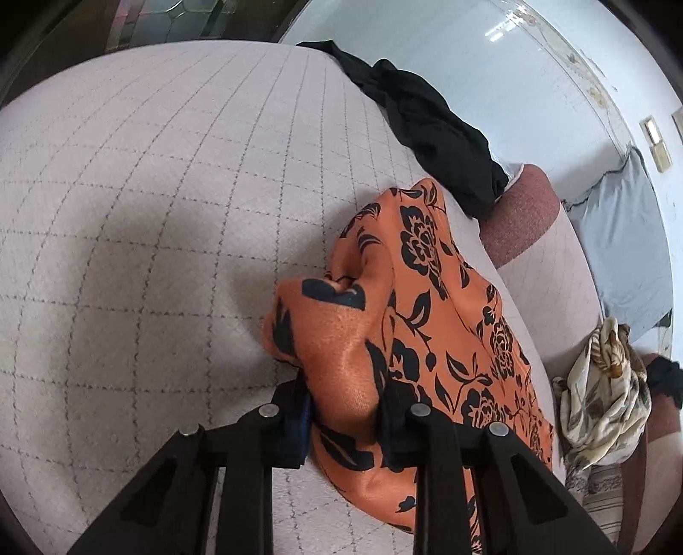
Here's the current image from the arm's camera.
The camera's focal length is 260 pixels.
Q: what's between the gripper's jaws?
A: It's a bunched-up piece of patterned fabric.
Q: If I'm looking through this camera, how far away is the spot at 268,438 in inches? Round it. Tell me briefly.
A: About 3 in from the camera.
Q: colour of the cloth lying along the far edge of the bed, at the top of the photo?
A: black
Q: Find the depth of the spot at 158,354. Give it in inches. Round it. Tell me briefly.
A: The spot at 158,354 sits about 3 in away.
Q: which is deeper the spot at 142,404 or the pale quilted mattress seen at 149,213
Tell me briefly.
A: I think the pale quilted mattress seen at 149,213.
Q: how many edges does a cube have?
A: 12 edges
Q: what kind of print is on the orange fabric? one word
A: floral
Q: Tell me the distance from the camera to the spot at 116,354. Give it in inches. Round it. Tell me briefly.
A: Its depth is about 3 in.
